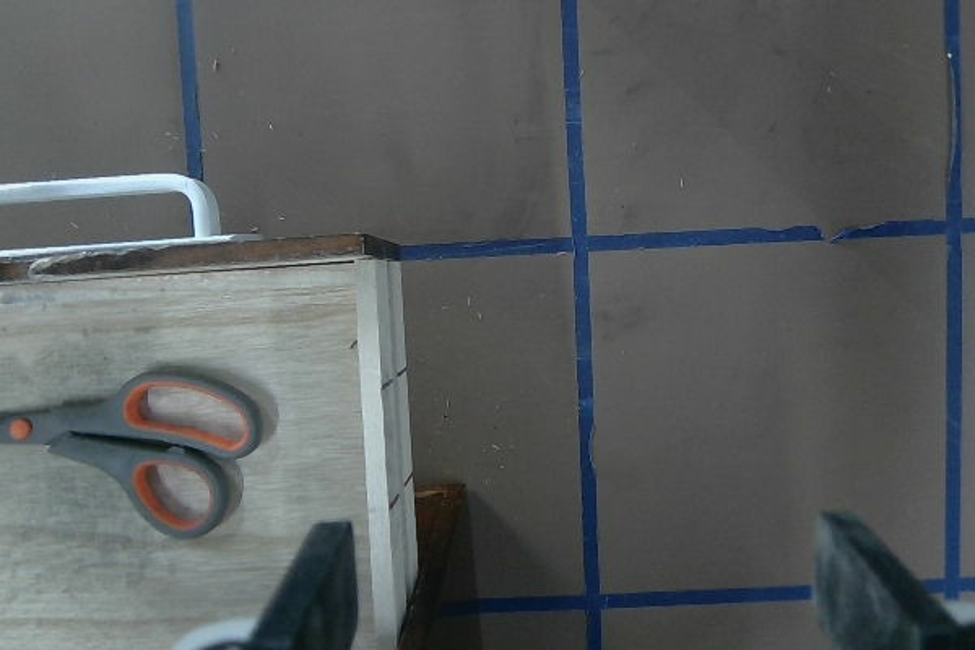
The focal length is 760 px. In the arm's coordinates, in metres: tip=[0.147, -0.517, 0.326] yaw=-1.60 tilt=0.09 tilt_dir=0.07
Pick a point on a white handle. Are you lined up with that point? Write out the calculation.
White handle: at (200, 195)
Where the gripper would land: (551, 344)
Error right in the picture: about -0.158 m
Error up in the picture: about 0.088 m
Picture right, in the arm's axes = (cos(yaw), sin(yaw)) = (cos(-1.60), sin(-1.60)) = (-0.029, -1.000)
Picture up, in the arm's axes = (-sin(yaw), cos(yaw)) = (1.000, -0.029)
Move = error right * picture right + error up * picture up = -0.158 * (-0.029, -1.000) + 0.088 * (1.000, -0.029) = (0.093, 0.155) m
New position = tip + move = (0.147, -0.517) + (0.093, 0.155) = (0.240, -0.362) m
Distance to move = sqrt(0.093^2 + 0.155^2) = 0.181 m
Lined up (within 0.02 m)? 0.181 >= 0.02, so no
